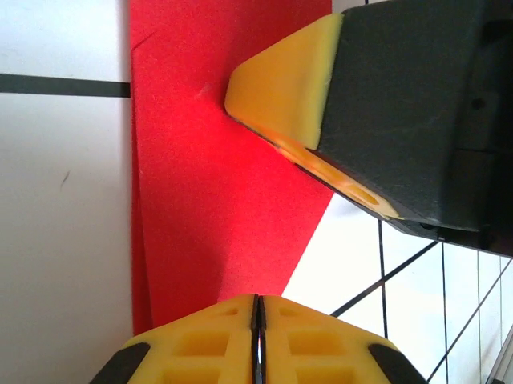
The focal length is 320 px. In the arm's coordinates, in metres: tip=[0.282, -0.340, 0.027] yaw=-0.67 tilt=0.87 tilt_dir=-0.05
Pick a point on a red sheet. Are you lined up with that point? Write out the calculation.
Red sheet: pixel (227, 215)
Where the gripper would land if lowered vertically: (222, 295)
Offset right in the image ≈ 0.002 m
Offset up in the image ≈ 0.027 m
Image right, in the arm's axes = (cos(yaw), sin(yaw)) = (cos(-0.67), sin(-0.67)) = (0.784, -0.621)
Image up, in the arm's axes = (-sin(yaw), cos(yaw)) = (0.621, 0.784)
Move = offset right * image right + offset up * image up = 0.002 * (0.784, -0.621) + 0.027 * (0.621, 0.784) = (0.018, 0.020) m
Target = tip + move = (0.282, -0.340) + (0.018, 0.020) = (0.300, -0.320) m
Distance to move = sqrt(0.018^2 + 0.020^2) = 0.027 m
Lined up (within 0.02 m)? 0.027 >= 0.02, so no
